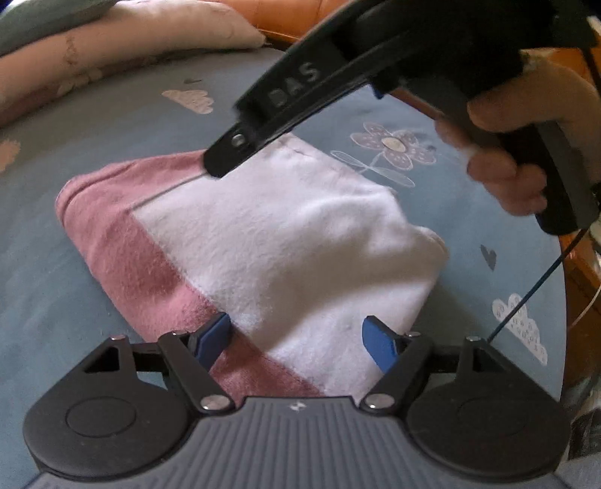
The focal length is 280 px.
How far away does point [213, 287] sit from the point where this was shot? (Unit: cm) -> The depth is 16.6 centimetres.
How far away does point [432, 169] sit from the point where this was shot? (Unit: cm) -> The depth is 43.5 centimetres.
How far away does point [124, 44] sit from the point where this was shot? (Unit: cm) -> The depth is 39.9 centimetres.
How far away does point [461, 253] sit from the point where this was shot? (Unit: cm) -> The depth is 31.4 centimetres.
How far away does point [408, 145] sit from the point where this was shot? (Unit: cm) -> The depth is 47.4 centimetres.
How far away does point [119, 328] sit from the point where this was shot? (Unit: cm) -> The depth is 17.5 centimetres.
